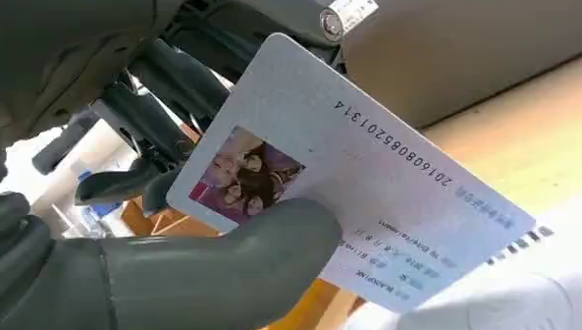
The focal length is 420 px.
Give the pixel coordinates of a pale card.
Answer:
(353, 179)

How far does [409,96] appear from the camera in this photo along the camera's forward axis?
411mm

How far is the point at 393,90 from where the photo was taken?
0.414 meters

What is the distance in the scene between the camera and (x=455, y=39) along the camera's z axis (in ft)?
1.205

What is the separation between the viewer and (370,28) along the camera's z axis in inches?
15.45
